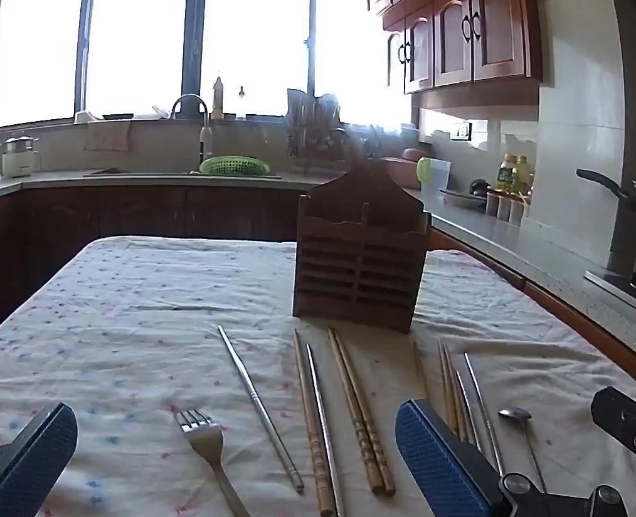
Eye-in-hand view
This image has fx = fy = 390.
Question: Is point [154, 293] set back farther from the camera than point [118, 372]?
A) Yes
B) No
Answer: A

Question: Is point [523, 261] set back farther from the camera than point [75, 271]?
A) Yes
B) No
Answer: A

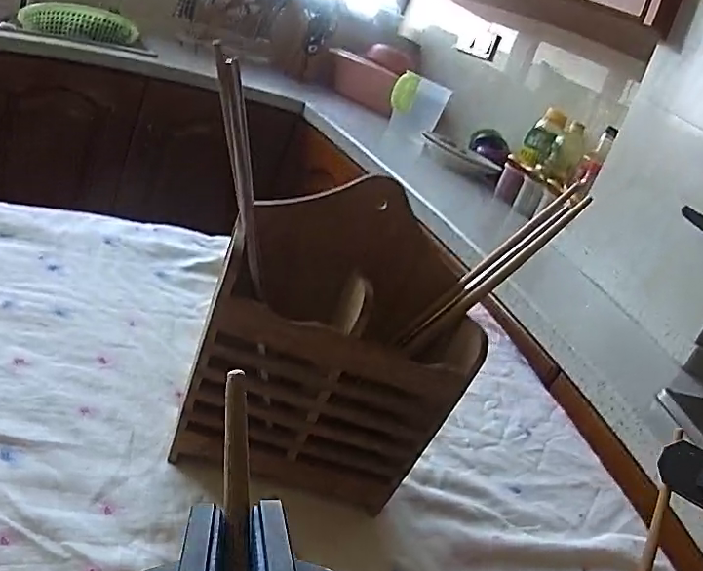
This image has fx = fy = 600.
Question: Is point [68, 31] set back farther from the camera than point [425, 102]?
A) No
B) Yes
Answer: A

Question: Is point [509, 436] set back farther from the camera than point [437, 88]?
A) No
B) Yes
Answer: A

